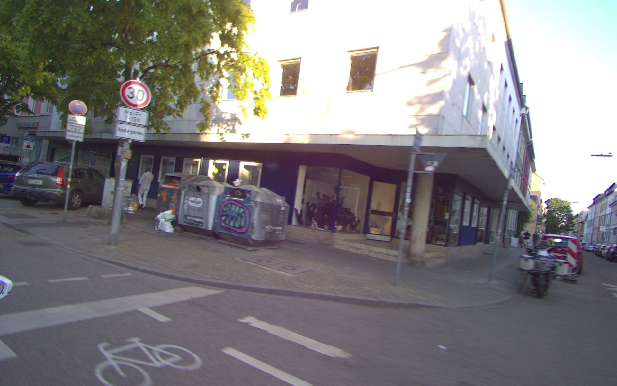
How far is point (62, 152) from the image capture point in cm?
2269

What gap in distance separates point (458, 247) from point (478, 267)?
151 cm

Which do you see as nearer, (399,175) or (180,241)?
(180,241)

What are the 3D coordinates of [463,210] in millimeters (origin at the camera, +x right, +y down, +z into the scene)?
(6423, 351, 13271)

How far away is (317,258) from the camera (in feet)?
28.2

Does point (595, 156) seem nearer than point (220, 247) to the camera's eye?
No

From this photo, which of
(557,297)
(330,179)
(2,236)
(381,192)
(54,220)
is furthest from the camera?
(330,179)

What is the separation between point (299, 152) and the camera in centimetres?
1185

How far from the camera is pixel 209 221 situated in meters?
8.87

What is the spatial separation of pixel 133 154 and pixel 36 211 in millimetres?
6840

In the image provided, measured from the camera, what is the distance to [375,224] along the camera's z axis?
14.1 meters

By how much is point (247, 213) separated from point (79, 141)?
5660mm

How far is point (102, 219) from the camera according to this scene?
10638mm

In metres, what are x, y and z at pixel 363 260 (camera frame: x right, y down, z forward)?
(1.57, 1.67, 9.35)

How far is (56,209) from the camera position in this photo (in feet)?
38.7

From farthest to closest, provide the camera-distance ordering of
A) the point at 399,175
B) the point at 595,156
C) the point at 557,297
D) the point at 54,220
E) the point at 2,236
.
the point at 595,156
the point at 399,175
the point at 54,220
the point at 557,297
the point at 2,236

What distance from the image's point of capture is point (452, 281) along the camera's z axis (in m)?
8.35

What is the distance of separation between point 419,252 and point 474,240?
27.0 ft

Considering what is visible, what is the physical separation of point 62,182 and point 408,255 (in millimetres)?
12124

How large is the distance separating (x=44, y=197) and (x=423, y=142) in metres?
12.4

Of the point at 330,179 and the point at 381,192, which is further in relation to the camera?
the point at 330,179

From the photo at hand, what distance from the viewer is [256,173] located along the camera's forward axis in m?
14.5

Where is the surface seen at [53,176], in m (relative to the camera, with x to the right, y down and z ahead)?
(-9.04, -0.84, 11.19)
